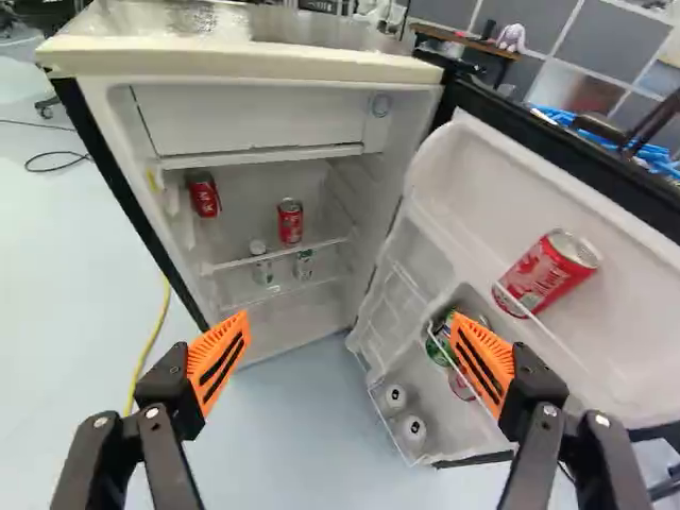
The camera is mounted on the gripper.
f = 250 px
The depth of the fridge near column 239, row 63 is 253 millimetres.
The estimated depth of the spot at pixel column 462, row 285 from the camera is 375 millimetres.
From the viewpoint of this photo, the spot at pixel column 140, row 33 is 246 millimetres away.
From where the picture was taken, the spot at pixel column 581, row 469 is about 99 millimetres away.
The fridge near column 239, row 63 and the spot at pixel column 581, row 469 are 389 millimetres apart.
